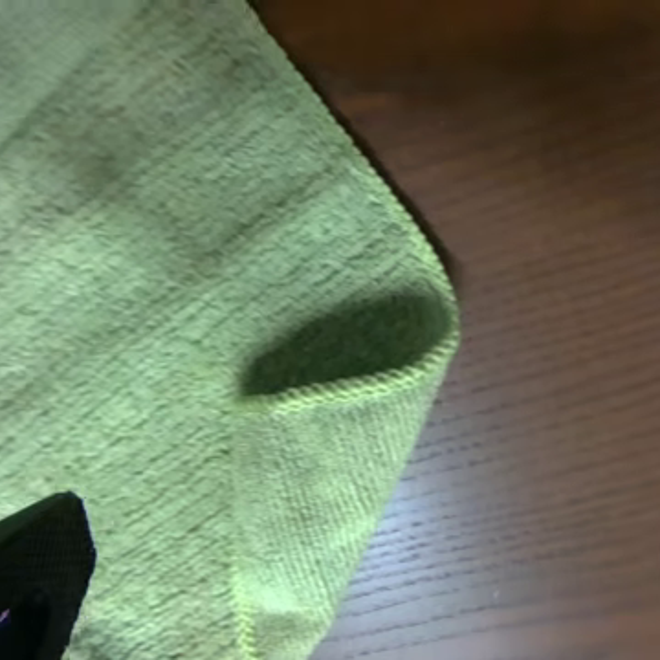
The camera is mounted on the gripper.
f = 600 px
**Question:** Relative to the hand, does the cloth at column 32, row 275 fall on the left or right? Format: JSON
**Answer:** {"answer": "left"}

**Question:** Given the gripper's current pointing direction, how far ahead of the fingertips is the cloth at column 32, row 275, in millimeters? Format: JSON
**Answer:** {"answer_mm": 66}

